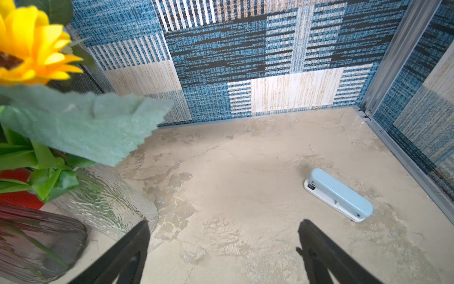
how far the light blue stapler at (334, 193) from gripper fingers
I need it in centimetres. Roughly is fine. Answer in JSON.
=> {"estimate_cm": 27}
